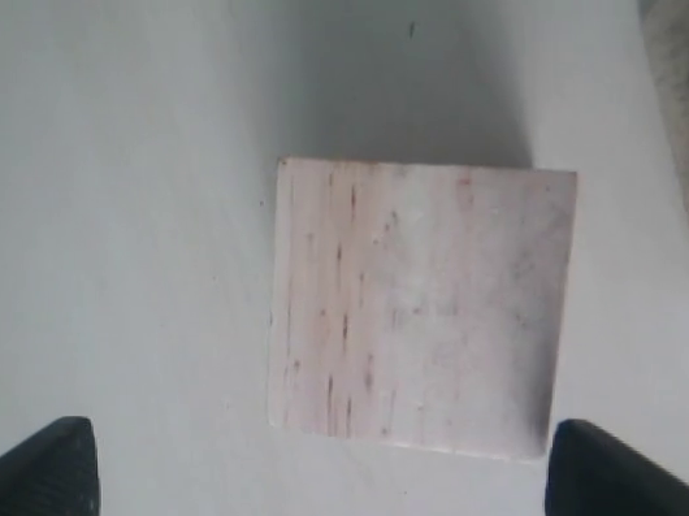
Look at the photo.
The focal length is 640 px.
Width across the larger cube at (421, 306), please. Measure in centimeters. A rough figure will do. Maybe 6 cm.
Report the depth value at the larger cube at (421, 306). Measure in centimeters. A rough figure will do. About 13 cm.
